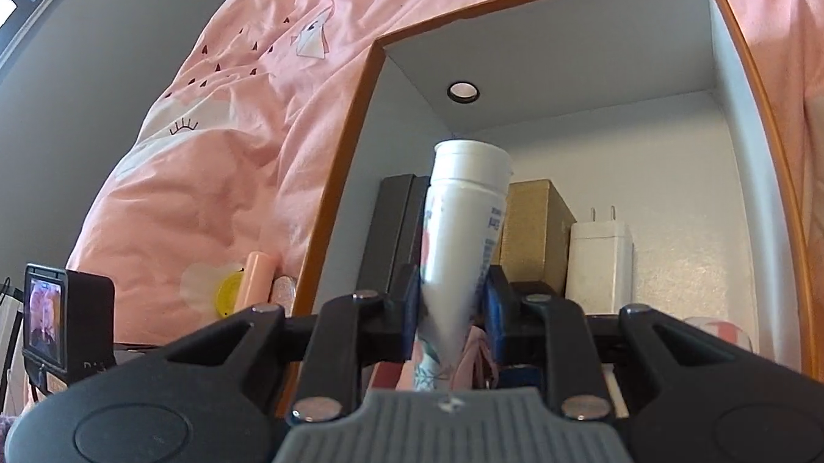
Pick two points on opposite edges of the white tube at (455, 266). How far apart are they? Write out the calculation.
True size ≈ 1.8 cm
Edge pixels: (422, 261), (486, 271)
Apparent size = √((486 − 422)² + (271 − 261)²) = 65 px
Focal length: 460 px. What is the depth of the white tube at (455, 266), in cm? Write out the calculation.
Distance = focal length × true size / apparent size = 460 × 1.8 / 65 = 12.7 cm
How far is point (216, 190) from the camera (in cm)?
43.1
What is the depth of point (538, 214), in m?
0.240
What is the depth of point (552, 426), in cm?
5.2
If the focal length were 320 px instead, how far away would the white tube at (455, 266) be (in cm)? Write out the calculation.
Distance = focal length × true size / apparent size = 320 × 1.8 / 65 = 8.9 cm
